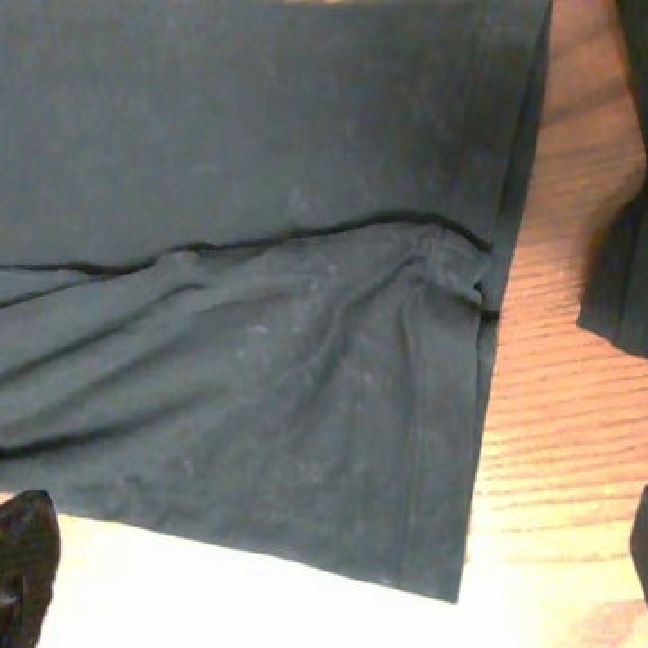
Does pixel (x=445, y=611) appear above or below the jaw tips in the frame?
below
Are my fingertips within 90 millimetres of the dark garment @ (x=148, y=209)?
nope
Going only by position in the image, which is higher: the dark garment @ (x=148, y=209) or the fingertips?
the dark garment @ (x=148, y=209)
